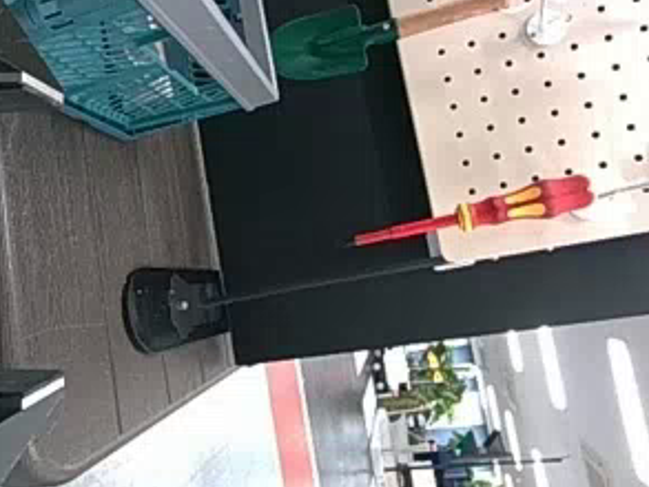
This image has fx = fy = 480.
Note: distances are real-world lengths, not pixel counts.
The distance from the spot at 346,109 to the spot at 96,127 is 29.4 cm.
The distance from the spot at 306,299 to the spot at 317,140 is 19.1 cm.
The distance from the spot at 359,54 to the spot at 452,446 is 438.4 cm.
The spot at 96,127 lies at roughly 38.4 cm from the camera.
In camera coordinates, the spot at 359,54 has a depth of 43.1 cm.
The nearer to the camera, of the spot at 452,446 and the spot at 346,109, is the spot at 346,109.
